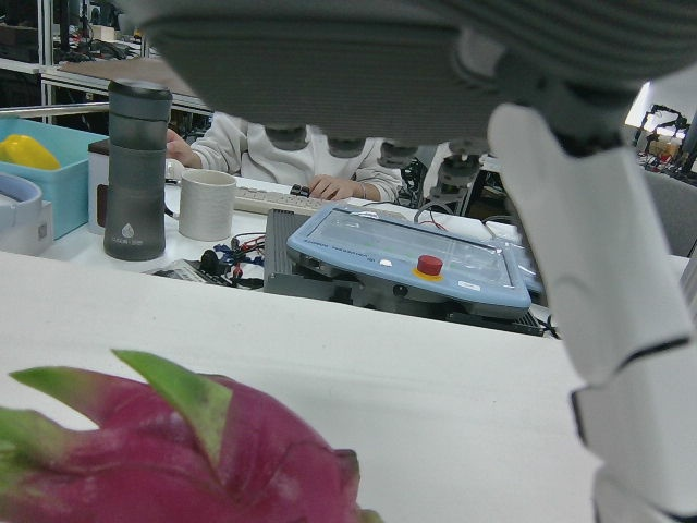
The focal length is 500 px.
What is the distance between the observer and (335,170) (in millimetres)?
1376

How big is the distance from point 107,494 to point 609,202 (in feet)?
0.585

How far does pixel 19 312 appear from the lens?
0.405 m

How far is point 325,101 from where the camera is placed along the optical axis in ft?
0.312

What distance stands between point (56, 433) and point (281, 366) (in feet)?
0.795

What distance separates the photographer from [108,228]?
686 mm

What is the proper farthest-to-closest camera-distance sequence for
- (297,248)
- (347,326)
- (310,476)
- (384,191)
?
(384,191)
(297,248)
(347,326)
(310,476)

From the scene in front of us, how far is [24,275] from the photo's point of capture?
45.6 cm

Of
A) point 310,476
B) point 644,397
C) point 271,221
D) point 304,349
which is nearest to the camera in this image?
point 644,397

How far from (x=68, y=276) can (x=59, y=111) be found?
2.030 feet

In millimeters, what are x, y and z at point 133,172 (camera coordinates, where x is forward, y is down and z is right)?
(650, -112, -280)

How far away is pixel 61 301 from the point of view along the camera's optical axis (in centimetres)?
43.1

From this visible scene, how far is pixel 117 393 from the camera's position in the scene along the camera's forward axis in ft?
0.713

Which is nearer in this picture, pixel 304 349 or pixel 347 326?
pixel 304 349

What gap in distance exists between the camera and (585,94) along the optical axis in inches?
2.72

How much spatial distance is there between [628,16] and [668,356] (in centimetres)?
4.5

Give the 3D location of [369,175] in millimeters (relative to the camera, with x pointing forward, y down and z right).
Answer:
(1412, -234, 55)

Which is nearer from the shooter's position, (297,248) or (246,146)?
(297,248)

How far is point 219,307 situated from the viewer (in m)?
0.470

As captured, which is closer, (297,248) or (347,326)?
(347,326)

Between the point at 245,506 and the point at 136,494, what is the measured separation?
0.037 m

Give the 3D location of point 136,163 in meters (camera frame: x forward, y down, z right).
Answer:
(0.645, -0.122, -0.274)

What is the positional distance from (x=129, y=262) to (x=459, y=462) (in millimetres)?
528
